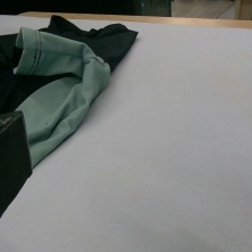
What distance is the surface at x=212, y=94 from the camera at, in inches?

Roughly 9.2 in.

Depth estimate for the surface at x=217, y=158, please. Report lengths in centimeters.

Roughly 17.2 cm.

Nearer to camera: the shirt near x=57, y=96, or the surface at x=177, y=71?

The shirt near x=57, y=96.

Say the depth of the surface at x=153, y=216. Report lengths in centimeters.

Roughly 14.6 cm.

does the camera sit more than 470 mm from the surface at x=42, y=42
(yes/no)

No.

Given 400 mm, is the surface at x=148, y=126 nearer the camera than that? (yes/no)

Yes.

